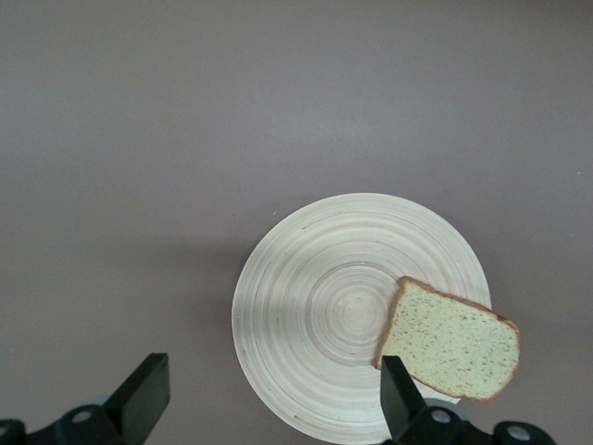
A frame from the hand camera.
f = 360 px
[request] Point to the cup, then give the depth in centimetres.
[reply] Cup not found.
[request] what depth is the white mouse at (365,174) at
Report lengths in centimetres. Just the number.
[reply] Not found.
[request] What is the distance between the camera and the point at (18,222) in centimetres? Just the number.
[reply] 43.8
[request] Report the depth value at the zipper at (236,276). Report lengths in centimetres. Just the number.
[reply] Zipper not found.
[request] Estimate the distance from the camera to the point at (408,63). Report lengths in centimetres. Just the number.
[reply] 41.6
